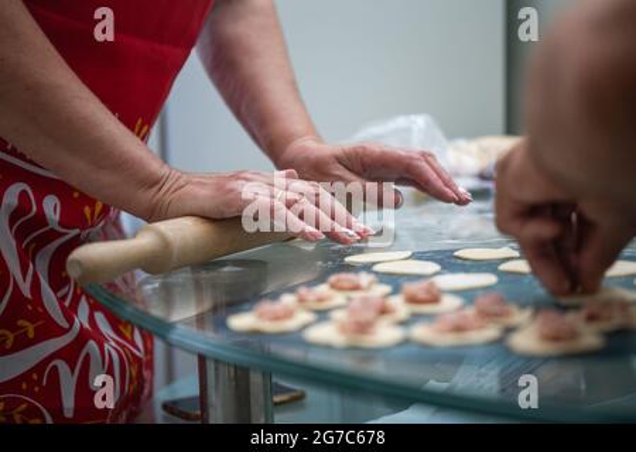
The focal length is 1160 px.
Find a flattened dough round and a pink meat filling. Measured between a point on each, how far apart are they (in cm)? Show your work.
Flattened dough round: at (553, 348), depth: about 87.3 cm
Pink meat filling: at (458, 322), depth: about 91.6 cm
Difference in the image plane: about 6.8 cm
Depth difference = 91.6 - 87.3 = 4.3 cm
Distance = sqrt(difference in the image plane^2 + depth difference^2) = sqrt(6.8^2 + 4.3^2) = 8.0 cm
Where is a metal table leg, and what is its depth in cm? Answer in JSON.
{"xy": [233, 394], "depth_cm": 99.8}
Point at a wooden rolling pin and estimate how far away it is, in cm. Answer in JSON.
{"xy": [166, 247], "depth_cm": 107.4}
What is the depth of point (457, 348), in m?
0.894
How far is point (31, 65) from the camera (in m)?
1.107
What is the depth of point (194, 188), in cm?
118.3
